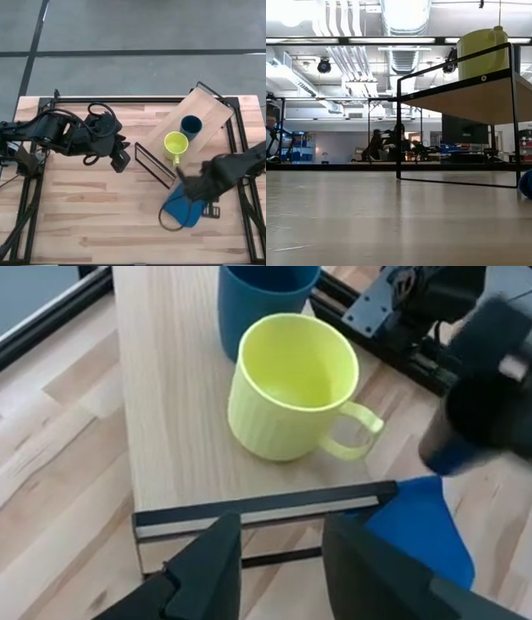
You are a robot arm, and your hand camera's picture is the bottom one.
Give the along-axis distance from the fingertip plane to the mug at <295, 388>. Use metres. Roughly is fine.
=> 0.28 metres
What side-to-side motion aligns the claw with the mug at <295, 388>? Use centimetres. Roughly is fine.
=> right: 3 centimetres
